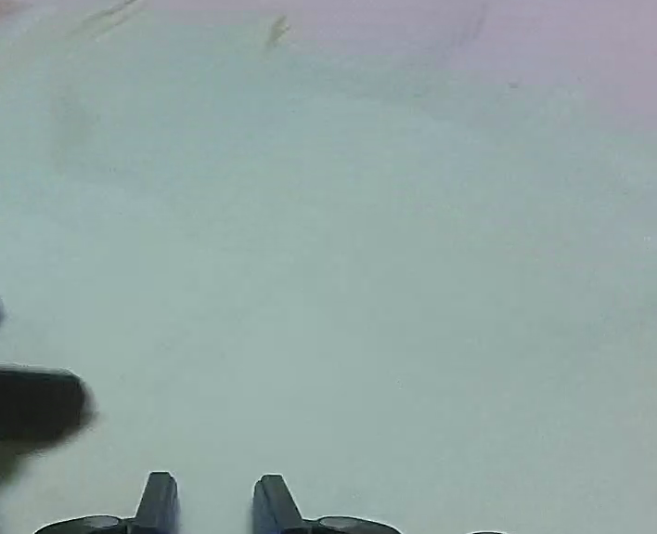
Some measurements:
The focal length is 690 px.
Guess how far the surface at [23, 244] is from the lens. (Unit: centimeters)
22.8
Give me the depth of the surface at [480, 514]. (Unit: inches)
6.6
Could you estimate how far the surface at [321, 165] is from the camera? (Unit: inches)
10.7
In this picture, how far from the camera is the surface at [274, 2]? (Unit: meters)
0.387
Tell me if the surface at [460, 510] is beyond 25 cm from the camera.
Nope
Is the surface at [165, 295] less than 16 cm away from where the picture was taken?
Nope
